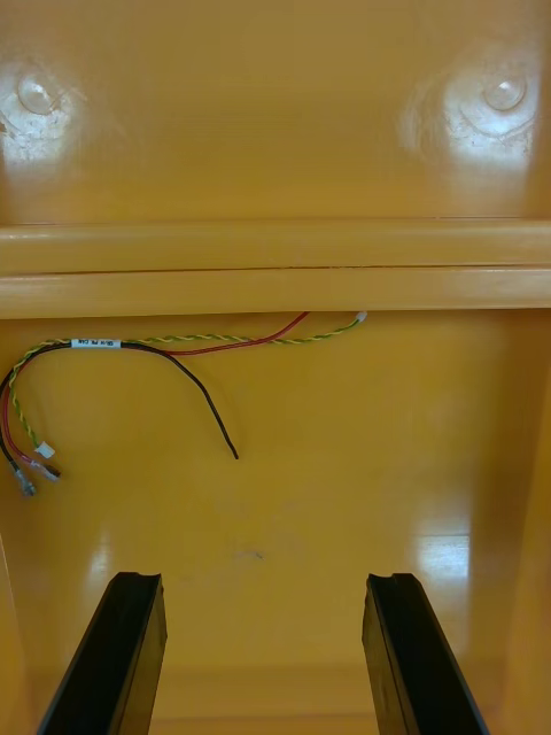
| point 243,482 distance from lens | 247 mm |
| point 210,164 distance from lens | 207 mm |
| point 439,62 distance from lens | 199 mm |
